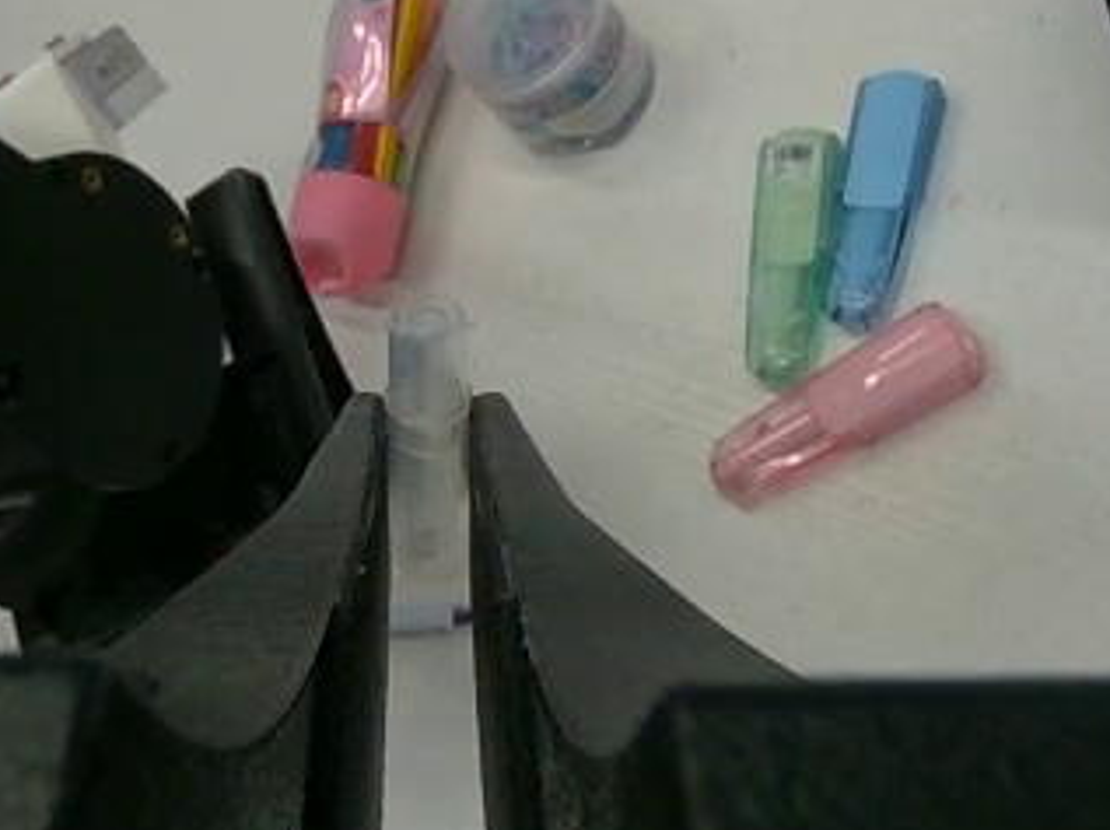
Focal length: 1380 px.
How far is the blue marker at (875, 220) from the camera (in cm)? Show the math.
True size ≈ 8.4 cm
Opposite edges: (854, 326), (905, 72)
Size in the image = sqrt((905 - 854)^2 + (326 - 72)^2) = 259 px
Distance = focal length * true size / size in the image = 1380 * 8.4 / 259 = 44.8 cm
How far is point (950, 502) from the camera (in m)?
0.384
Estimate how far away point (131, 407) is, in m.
0.221
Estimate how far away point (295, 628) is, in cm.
8.7
